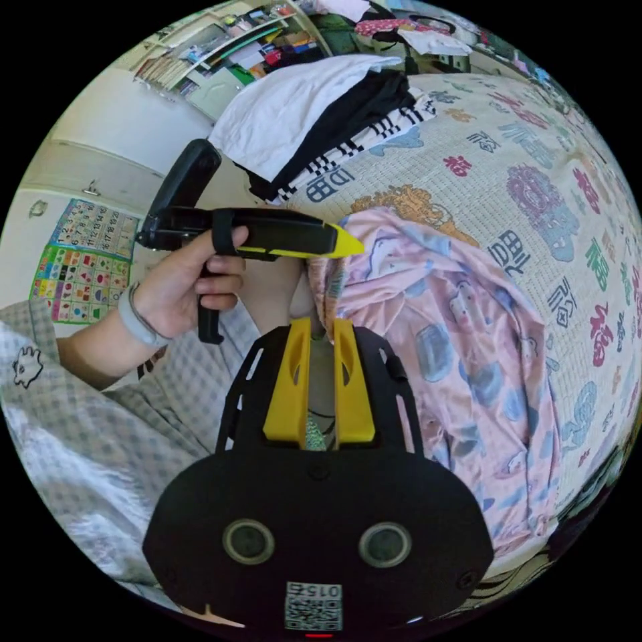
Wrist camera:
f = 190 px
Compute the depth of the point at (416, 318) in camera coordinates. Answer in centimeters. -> 22.7
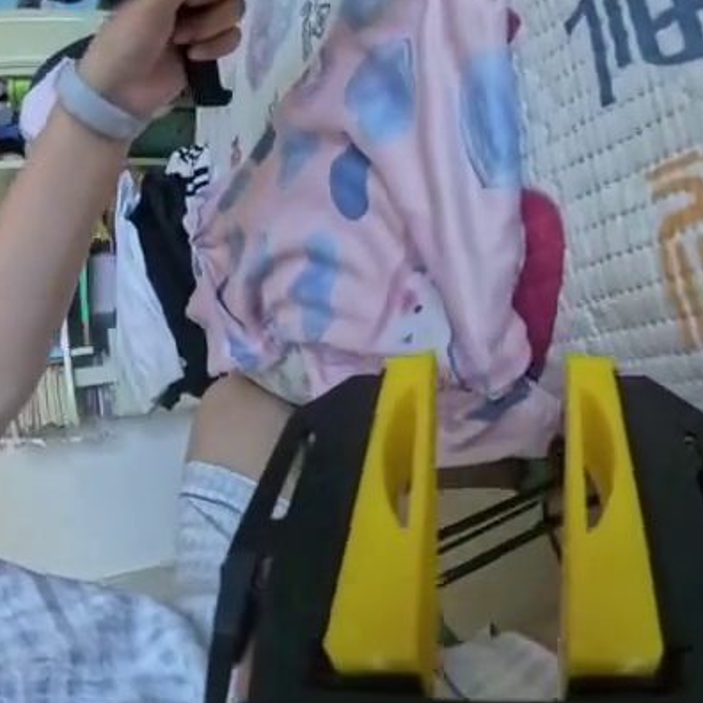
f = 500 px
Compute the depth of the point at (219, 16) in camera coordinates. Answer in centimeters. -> 27.1
